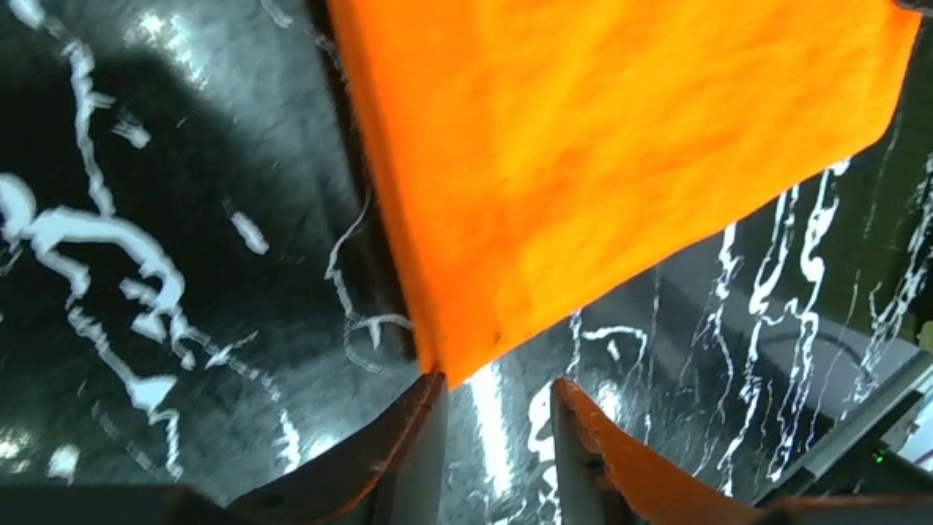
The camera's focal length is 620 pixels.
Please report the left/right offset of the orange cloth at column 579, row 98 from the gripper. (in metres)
Just about 0.019 m right.

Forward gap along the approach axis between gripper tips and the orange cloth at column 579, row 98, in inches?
About 2.2 in along the axis.

